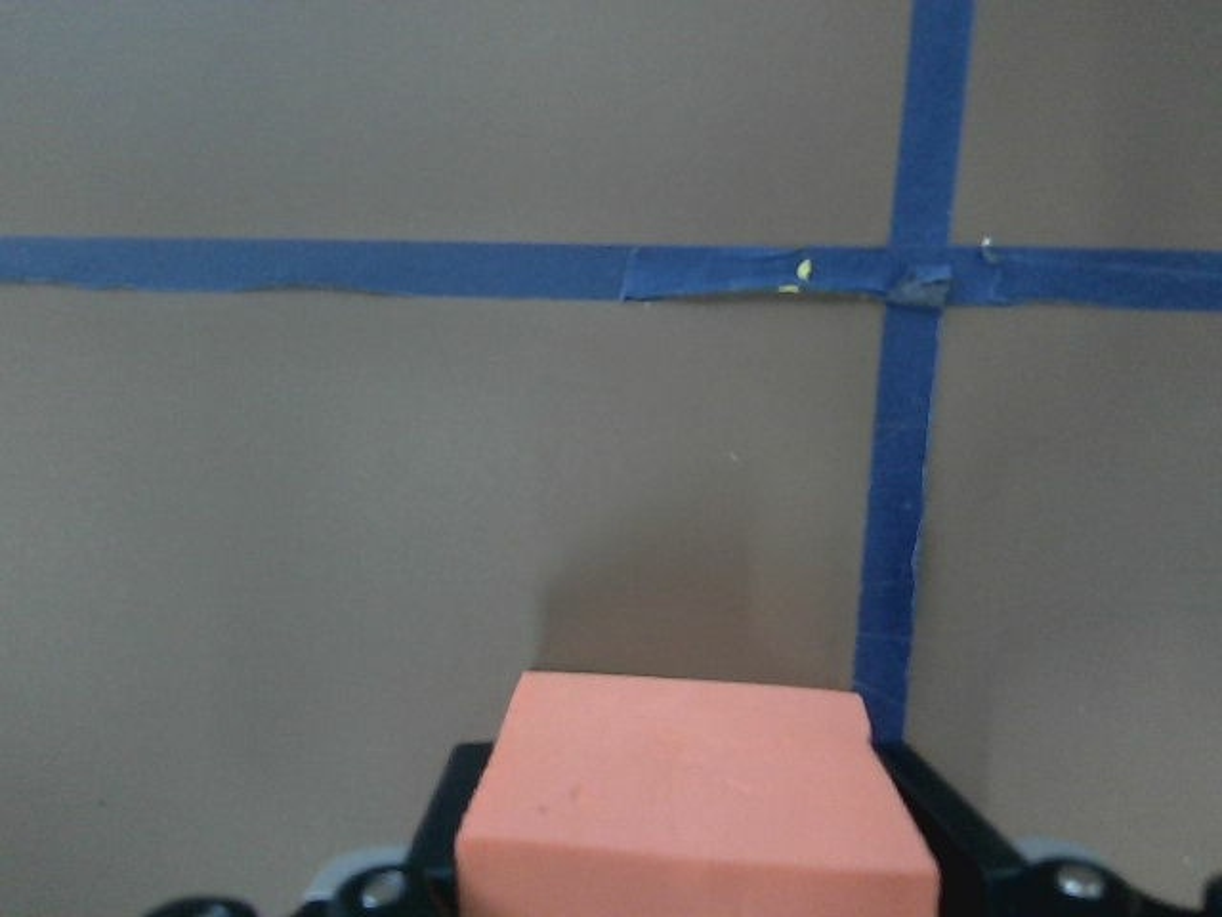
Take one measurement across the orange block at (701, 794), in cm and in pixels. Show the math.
Physical size ≈ 6.1 cm
Endpoints: (476, 794), (896, 794)
Size in pixels = 896 - 476 = 420 px
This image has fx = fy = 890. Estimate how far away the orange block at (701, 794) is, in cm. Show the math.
Depth = focal length × physical size / size in pixels = 890 × 6.1 / 420 = 12.9 cm
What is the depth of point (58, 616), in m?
0.183
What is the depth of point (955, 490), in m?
0.158
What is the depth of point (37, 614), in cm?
18.4
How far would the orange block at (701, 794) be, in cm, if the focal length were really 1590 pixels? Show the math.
Depth = focal length × physical size / size in pixels = 1590 × 6.1 / 420 = 23.1 cm
